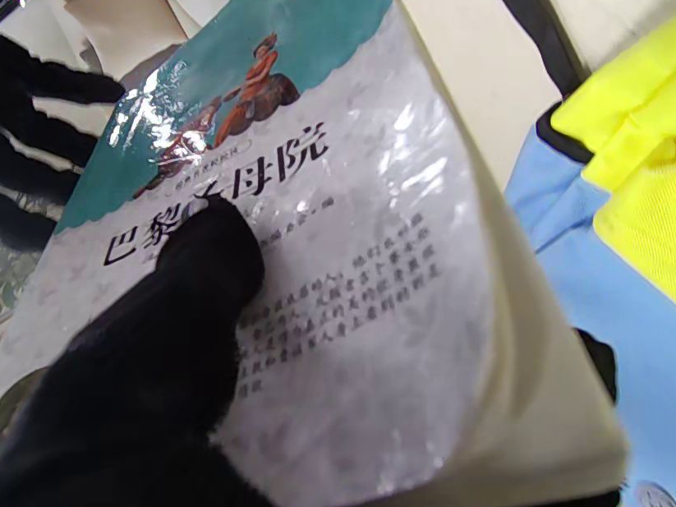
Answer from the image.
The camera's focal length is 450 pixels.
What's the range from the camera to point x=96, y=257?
13.9 cm
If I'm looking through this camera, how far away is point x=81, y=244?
14.8 cm
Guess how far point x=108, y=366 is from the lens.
6.2 cm
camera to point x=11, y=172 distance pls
19.2 cm
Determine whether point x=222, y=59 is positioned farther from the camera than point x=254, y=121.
yes
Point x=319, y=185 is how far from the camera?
10.9 cm
